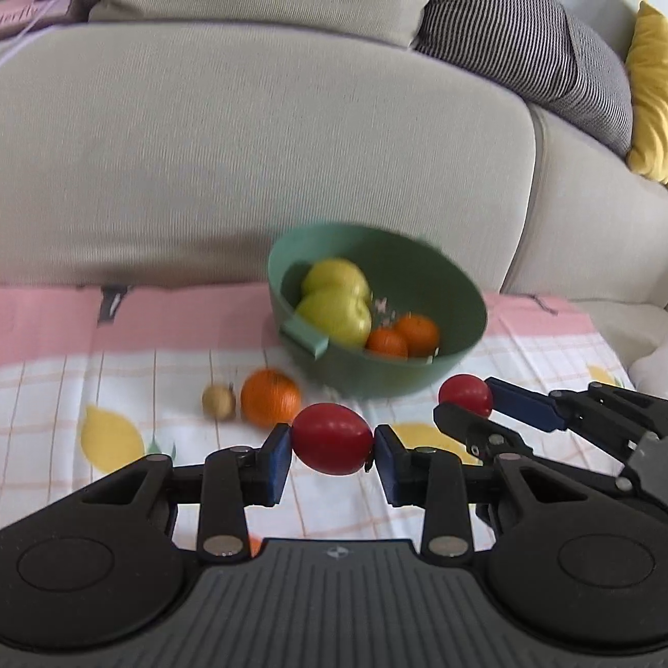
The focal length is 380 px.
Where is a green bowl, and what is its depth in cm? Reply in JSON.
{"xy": [407, 272], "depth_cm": 40.0}
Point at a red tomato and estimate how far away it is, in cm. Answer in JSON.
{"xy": [333, 439], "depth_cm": 13.8}
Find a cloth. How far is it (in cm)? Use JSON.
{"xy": [42, 381], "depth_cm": 25.3}
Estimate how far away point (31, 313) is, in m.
0.303
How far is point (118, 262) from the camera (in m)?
0.359
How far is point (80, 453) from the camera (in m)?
0.223
